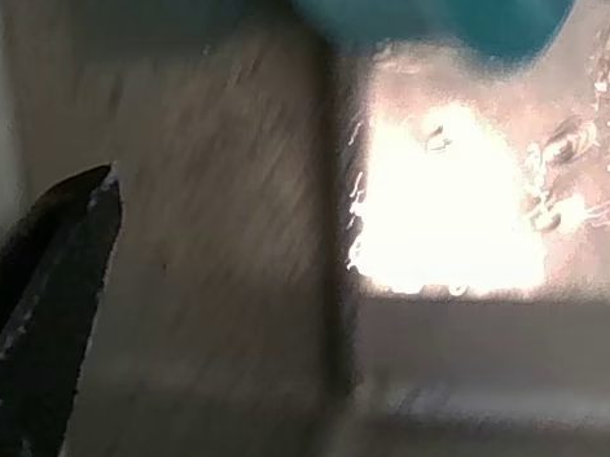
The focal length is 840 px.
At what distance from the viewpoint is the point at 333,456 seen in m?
0.268

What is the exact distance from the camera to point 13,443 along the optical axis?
0.086m

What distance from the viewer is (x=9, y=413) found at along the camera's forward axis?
0.085 meters

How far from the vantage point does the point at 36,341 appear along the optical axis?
0.092 meters
